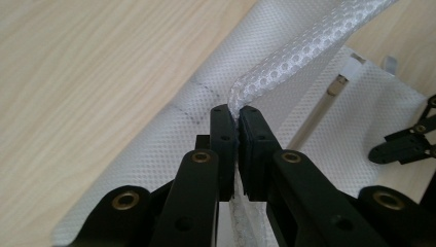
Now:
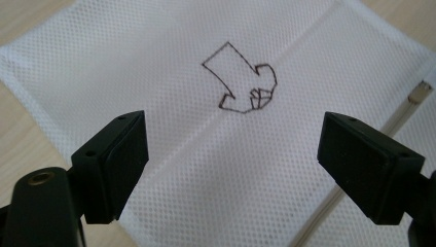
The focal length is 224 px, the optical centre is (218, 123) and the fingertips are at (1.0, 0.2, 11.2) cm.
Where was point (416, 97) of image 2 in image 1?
[334, 90]
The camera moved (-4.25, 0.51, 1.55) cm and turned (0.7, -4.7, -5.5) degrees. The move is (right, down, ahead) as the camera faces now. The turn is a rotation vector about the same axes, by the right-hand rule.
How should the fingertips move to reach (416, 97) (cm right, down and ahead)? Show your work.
Match in image 1: (334, 90)
Lens distortion: small
Corrected for the turn = (334, 90) rotated by (-0.7, 4.7, 5.5) degrees = (361, 104)
Shift in x = 361 - 416 = -55 px
Pixels from centre = 361 - 218 = 143 px
Depth = (focal length * move right - pixels from centre * move ahead) / shift = (224 * (-4.25) - 143 * 1.55) / (-55) = (-952 - 221.65) / (-55) = -1173.65 / (-55) = 21.3 cm
Right of the camera ~ 19.1 cm
Down from the camera ~ -2.5 cm
Offset = (right, down, depth) - fingertips = (19.1, -2.5, 21.3) - (1.0, 0.2, 11.2) = (18.1, -2.7, 10.1) cm
Is that point where the fingertips would close? no
